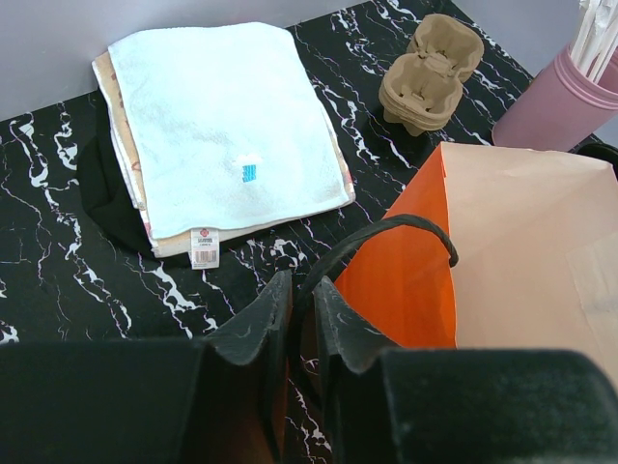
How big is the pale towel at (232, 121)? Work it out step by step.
Actual size ~ 23.1 cm
Edges: (135, 144), (319, 102)
Size in pixels = sqrt((319 - 135)**2 + (144 - 102)**2) = 189 px
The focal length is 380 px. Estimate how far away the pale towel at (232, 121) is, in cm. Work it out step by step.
Depth = focal length * actual size / size in pixels = 380 * 23.1 / 189 = 46.4 cm
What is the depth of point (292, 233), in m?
0.462
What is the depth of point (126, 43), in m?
0.449
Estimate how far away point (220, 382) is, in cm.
4.4
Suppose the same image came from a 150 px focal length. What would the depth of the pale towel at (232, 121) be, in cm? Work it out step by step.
Depth = focal length * actual size / size in pixels = 150 * 23.1 / 189 = 18.3 cm
